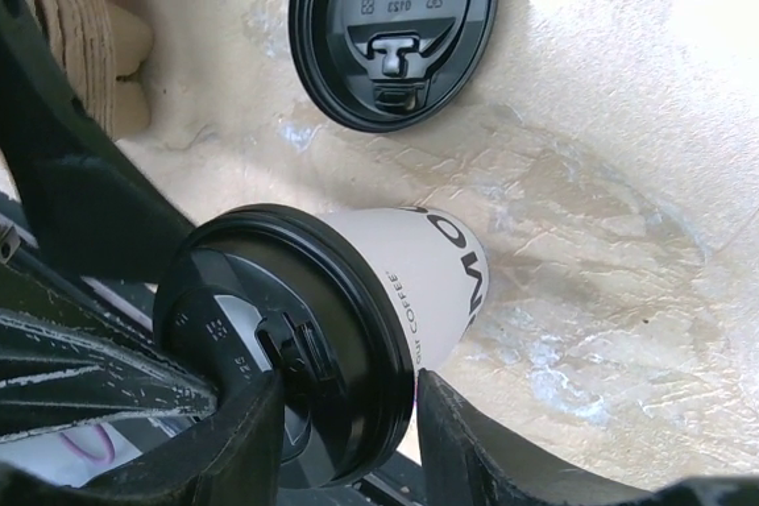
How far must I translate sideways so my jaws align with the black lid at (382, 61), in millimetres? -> Roughly 12 mm right.
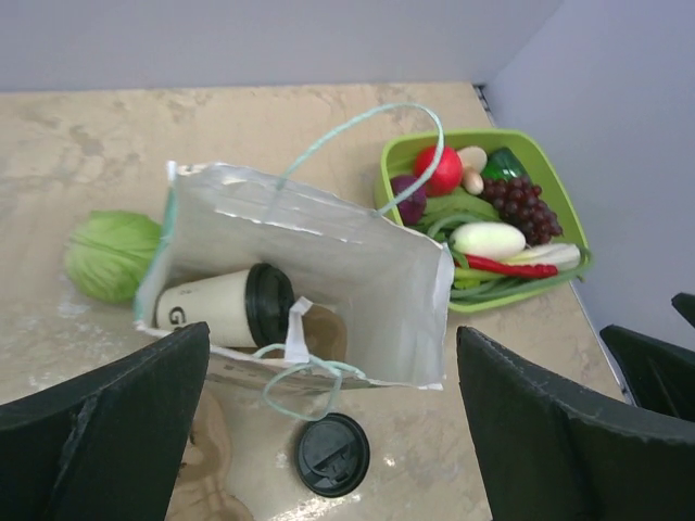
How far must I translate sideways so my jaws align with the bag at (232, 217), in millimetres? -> Roughly 86 mm left.
